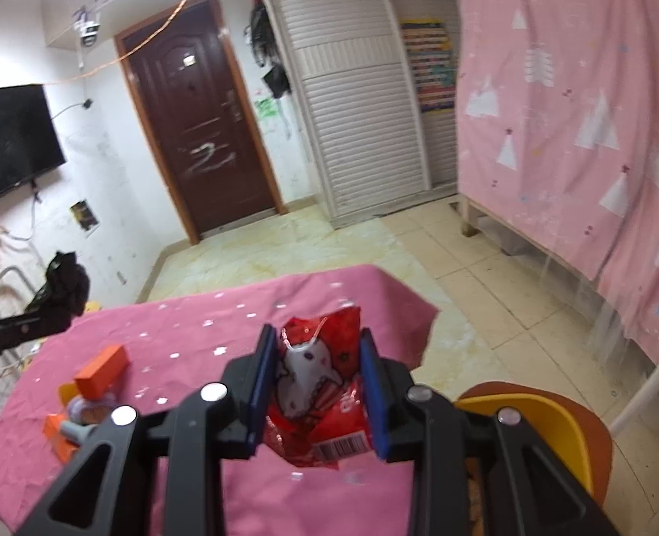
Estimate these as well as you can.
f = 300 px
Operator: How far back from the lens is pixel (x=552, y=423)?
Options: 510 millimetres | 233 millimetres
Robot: 233 millimetres
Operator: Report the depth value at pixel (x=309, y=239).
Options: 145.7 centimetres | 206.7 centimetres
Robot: 206.7 centimetres
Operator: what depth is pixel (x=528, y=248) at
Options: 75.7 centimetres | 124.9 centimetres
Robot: 124.9 centimetres
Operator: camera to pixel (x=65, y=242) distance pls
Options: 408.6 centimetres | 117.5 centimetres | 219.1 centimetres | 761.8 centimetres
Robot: 117.5 centimetres
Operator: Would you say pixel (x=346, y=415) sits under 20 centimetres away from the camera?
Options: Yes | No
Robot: Yes
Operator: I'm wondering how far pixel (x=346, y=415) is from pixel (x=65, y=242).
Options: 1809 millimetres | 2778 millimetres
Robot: 1809 millimetres
